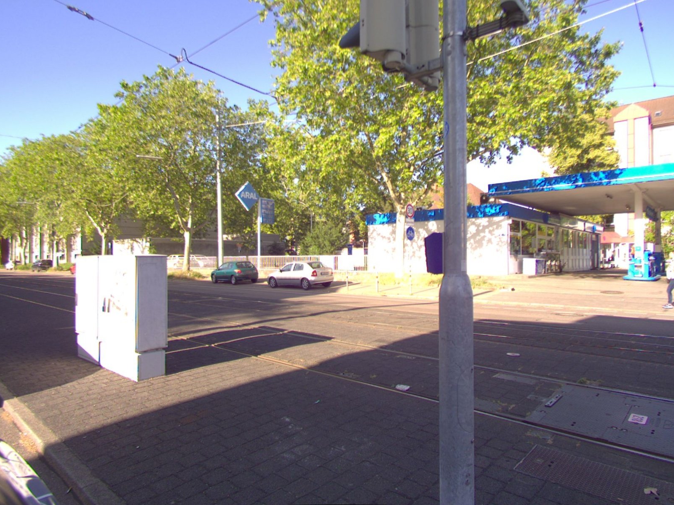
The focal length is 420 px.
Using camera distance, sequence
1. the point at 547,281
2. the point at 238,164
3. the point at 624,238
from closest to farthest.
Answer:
1. the point at 547,281
2. the point at 238,164
3. the point at 624,238

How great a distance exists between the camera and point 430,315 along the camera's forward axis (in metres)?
9.69

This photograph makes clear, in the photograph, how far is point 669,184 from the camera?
19.7m

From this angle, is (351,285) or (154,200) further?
(154,200)

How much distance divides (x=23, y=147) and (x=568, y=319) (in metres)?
60.9

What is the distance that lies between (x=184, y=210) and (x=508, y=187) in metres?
28.4

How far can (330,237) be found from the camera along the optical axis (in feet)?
109

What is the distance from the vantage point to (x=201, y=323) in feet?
30.0

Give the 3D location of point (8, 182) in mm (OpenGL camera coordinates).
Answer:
(-46126, 9565, -59757)

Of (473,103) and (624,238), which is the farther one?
(624,238)

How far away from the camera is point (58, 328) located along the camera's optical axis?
8.58 metres

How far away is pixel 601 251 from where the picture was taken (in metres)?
40.9

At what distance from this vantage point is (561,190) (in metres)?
21.3

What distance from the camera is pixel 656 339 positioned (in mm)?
6563

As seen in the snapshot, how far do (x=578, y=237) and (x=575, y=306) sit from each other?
24540 millimetres

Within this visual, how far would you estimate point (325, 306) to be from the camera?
1211cm

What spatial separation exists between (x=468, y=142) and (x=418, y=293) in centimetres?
1642

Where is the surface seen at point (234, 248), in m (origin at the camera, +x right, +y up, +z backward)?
(-13.00, 0.47, -53.28)

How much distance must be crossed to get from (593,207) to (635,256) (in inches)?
959

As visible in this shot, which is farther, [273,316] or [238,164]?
[238,164]

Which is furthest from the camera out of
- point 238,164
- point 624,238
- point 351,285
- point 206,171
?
point 624,238

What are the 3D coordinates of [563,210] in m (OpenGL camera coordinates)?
(16.35, 2.97, -30.09)

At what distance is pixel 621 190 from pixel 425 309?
52.7 ft
